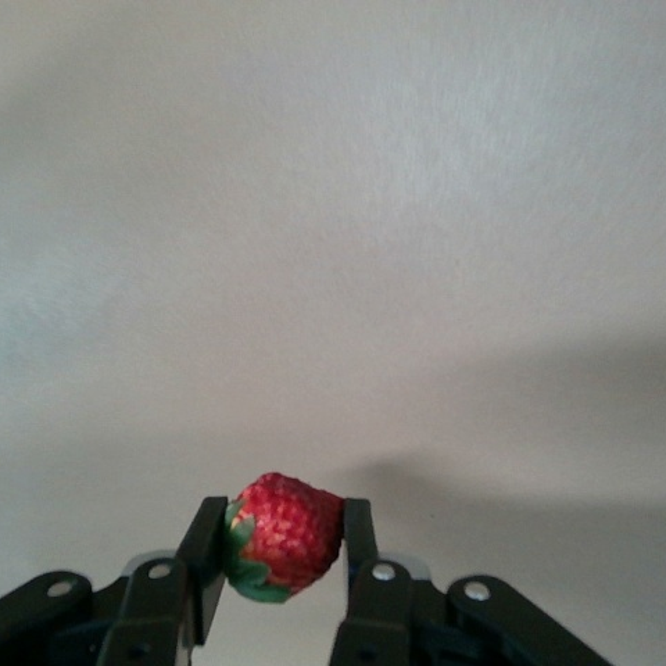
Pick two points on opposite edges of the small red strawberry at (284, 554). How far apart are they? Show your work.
Physical span ≈ 3.1 cm
Edges: (284, 476), (284, 600)
Span in the image = 600 - 476 = 124 px
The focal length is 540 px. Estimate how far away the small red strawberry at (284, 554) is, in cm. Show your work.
Depth = focal length × physical span / span in the image = 540 × 3.1 / 124 = 13.5 cm
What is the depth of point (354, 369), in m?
0.21
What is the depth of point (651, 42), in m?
0.15
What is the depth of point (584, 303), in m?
0.17
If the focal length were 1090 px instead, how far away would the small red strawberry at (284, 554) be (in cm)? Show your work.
Depth = focal length × physical span / span in the image = 1090 × 3.1 / 124 = 27.2 cm
